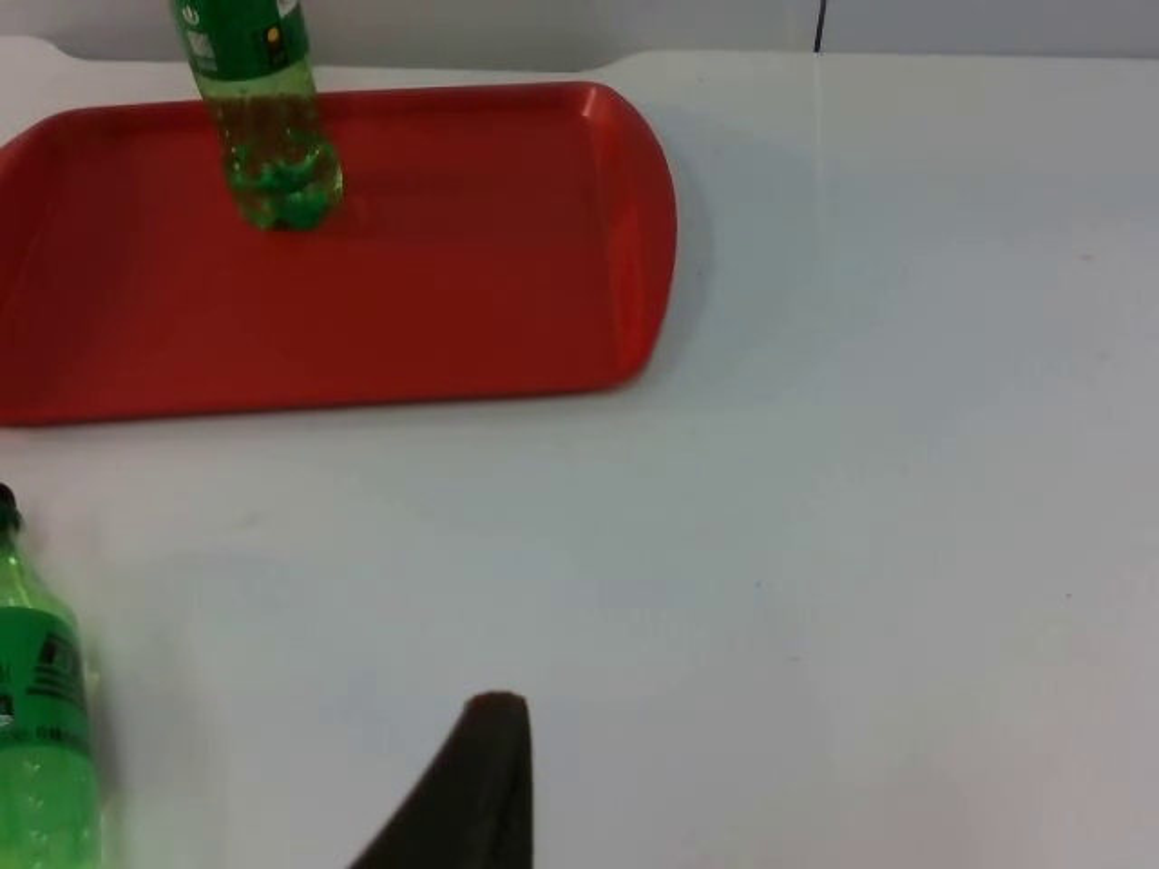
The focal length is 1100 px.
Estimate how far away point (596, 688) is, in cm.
43.2
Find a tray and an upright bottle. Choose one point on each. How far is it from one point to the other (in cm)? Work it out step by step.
Tray: at (453, 272), depth: about 59.0 cm
Upright bottle: at (263, 127), depth: about 57.1 cm
Offset in the image plane: about 11.8 cm
Depth offset = 59.0 - 57.1 = 1.9 cm
Distance = sqrt(offset in the image plane^2 + depth offset^2) = sqrt(11.8^2 + 1.9^2) = 12.0 cm
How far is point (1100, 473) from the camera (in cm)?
49.2
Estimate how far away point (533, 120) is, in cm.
67.7
